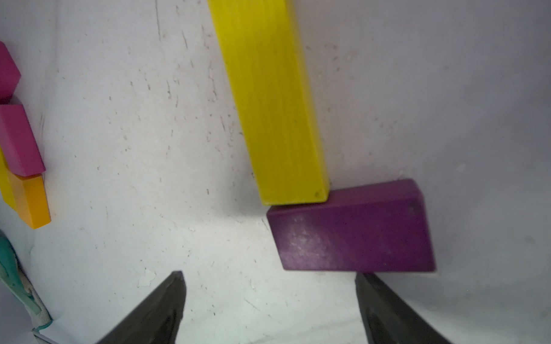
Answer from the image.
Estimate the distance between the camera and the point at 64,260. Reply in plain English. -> Somewhere near 24.7 cm.
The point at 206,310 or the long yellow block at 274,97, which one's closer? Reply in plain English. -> The closer one is the long yellow block at 274,97.
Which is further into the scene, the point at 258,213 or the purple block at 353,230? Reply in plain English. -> I think the point at 258,213.
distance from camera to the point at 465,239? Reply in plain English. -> 8.1 cm from the camera.
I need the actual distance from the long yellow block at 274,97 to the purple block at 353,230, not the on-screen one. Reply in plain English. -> They're about 5.6 cm apart.
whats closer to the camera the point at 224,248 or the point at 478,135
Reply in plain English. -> The point at 478,135 is closest.
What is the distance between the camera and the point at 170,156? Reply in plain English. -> 12.4 cm.
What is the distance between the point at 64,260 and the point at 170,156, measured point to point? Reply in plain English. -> ~25.7 cm
